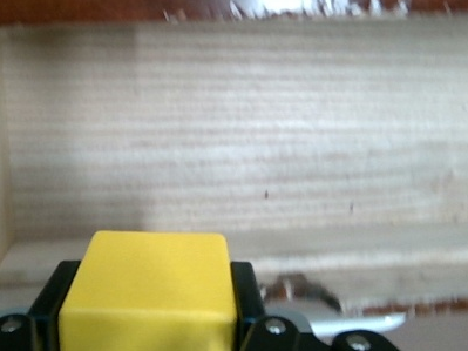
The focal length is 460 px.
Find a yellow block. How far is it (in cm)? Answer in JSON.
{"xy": [147, 316], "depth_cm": 12.3}
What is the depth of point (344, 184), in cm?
27.9
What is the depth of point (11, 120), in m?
0.258
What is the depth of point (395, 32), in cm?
26.9
